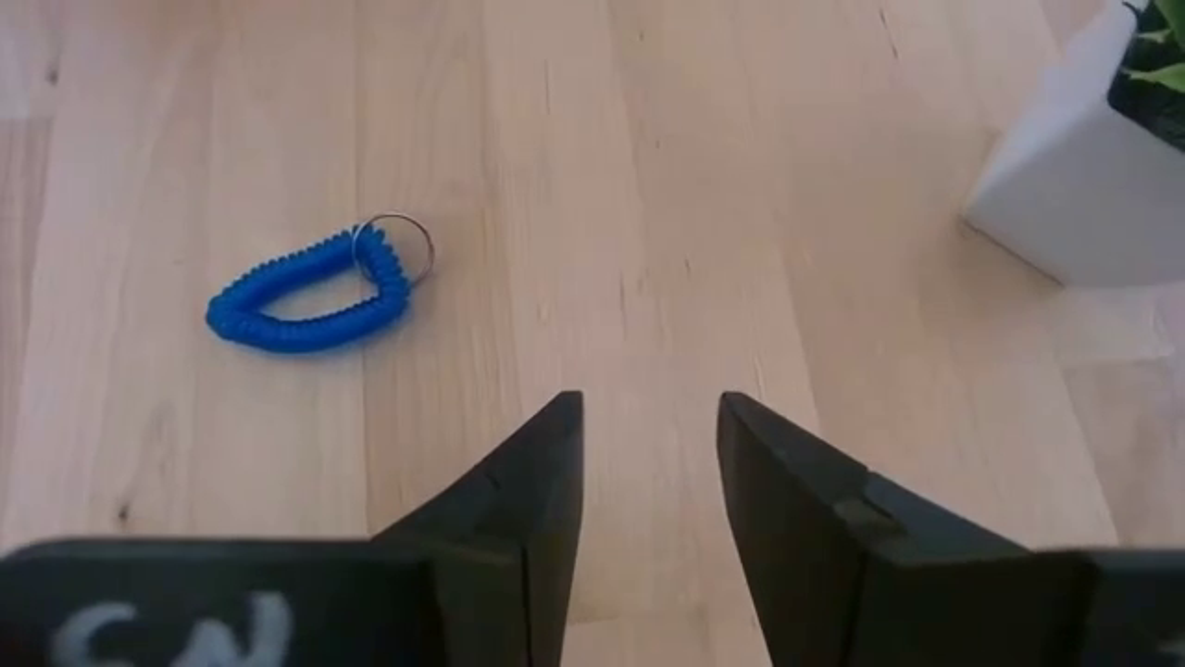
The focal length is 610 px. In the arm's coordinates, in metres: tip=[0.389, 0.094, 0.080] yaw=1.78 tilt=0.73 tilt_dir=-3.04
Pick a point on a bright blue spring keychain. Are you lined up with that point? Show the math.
Bright blue spring keychain: pixel (352, 249)
Going straight down, the gripper lands at: (601, 487)
Offset right in the image: about -0.079 m
Offset up in the image: about 0.068 m
Image right, in the arm's axes = (cos(yaw), sin(yaw)) = (cos(1.78), sin(1.78)) = (-0.208, 0.978)
Image up, in the arm's axes = (-sin(yaw), cos(yaw)) = (-0.978, -0.208)
Move = offset right * image right + offset up * image up = -0.079 * (-0.208, 0.978) + 0.068 * (-0.978, -0.208) = (-0.050, -0.091) m
Target = tip + move = (0.389, 0.094) + (-0.050, -0.091) = (0.339, 0.003) m
Distance to move = sqrt((-0.050)^2 + (-0.091)^2) = 0.104 m
Lined up (within 0.02 m)? 0.104 >= 0.02, so no
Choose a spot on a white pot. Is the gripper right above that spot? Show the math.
White pot: pixel (1080, 191)
Going straight down, the gripper lands at: (601, 487)
Offset right in the image: about 0.137 m
Offset up in the image: about 0.081 m
Image right, in the arm's axes = (cos(yaw), sin(yaw)) = (cos(1.78), sin(1.78)) = (-0.208, 0.978)
Image up, in the arm's axes = (-sin(yaw), cos(yaw)) = (-0.978, -0.208)
Move = offset right * image right + offset up * image up = 0.137 * (-0.208, 0.978) + 0.081 * (-0.978, -0.208) = (-0.108, 0.117) m
Target = tip + move = (0.389, 0.094) + (-0.108, 0.117) = (0.281, 0.211) m
Distance to move = sqrt((-0.108)^2 + 0.117^2) = 0.159 m
Lined up (within 0.02 m)? 0.159 >= 0.02, so no
